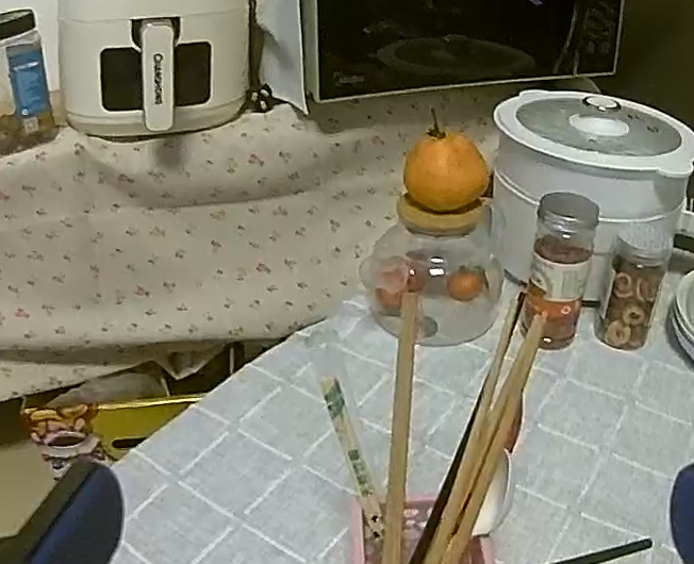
(1) What's the range from the camera to the spot at (334,20) (cm)?
Solution: 67 cm
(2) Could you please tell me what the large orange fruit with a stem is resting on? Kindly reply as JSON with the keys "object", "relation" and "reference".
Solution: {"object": "large orange fruit", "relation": "on", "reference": "lid of a round clear jar"}
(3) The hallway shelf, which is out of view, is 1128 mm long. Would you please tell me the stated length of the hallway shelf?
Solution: 1128 mm
(4) Measure the white spoon seen at (495,490) to the spot at (284,405), straight line. [cm]
Solution: 27 cm
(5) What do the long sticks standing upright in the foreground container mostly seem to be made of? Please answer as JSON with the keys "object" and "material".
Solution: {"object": "long sticks", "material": "wood or bamboo"}
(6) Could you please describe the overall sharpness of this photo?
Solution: Somewhat soft and grainy
